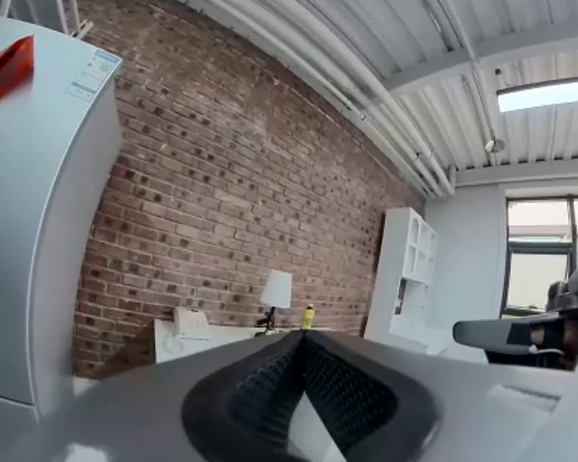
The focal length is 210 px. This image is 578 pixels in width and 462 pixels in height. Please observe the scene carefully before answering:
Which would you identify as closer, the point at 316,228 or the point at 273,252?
the point at 273,252

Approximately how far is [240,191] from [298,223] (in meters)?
0.473

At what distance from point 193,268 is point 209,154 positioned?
60.8cm

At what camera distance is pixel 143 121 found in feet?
2.900

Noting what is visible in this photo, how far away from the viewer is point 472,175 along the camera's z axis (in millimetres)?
2627

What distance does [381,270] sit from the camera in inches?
77.31

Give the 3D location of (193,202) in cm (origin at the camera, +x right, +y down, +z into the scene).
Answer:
(-49.3, -14.8, 105.6)

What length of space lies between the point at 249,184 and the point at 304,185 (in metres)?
0.431

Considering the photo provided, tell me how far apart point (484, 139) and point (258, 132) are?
2863mm

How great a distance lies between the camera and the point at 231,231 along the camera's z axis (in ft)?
3.880

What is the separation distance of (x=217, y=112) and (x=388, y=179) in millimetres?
1973

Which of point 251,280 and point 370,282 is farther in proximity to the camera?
point 370,282

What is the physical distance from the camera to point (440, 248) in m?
2.784

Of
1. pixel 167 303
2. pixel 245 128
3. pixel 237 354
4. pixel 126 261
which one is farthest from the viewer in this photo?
pixel 245 128

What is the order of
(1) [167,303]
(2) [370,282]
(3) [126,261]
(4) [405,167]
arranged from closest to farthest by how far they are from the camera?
(3) [126,261], (1) [167,303], (2) [370,282], (4) [405,167]

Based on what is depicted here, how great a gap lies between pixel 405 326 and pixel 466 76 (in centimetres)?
259.1

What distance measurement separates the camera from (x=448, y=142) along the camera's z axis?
2.250 metres

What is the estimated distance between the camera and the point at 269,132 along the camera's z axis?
1.316 m

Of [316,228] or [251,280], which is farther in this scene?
[316,228]

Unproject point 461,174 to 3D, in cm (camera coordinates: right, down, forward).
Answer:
(279.4, -95.1, 276.4)

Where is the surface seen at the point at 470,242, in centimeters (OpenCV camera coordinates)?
(269.5, 17.3, 250.0)

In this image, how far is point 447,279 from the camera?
2.593 metres

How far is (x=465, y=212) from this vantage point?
266.0cm
